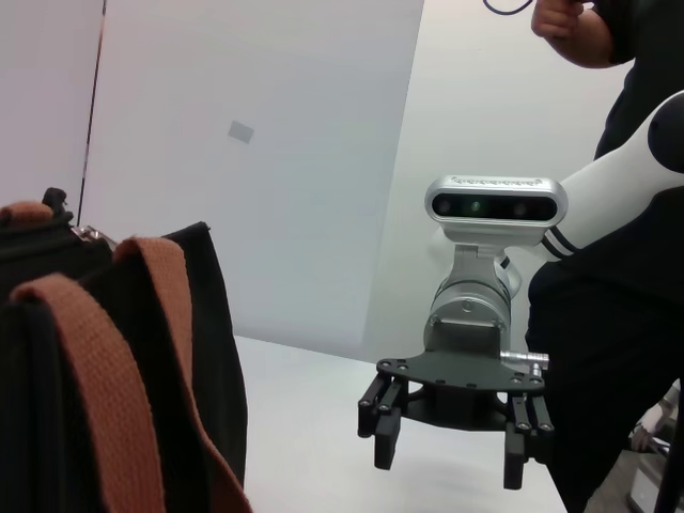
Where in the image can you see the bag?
[204,354]

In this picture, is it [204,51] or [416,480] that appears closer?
[416,480]

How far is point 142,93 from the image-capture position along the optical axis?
34.15 inches

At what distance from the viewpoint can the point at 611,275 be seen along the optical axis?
891 mm

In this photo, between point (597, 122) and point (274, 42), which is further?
point (597, 122)

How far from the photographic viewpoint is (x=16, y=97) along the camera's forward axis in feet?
2.377

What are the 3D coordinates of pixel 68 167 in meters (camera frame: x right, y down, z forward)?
(-0.342, -0.119, 0.844)

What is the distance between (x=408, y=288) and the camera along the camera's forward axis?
183.1cm

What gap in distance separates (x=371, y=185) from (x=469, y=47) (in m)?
0.990

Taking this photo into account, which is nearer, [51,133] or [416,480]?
[416,480]

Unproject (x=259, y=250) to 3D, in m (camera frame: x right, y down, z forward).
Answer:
(-0.107, -0.012, 0.920)

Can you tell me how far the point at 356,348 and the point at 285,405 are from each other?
0.268m

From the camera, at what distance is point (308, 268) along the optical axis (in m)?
0.927

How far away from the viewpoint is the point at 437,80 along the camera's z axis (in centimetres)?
174.4

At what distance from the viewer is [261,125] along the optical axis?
88.6 centimetres

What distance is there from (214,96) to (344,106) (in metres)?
0.175

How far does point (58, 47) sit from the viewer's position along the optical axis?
767mm

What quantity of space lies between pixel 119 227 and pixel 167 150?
12.6 centimetres
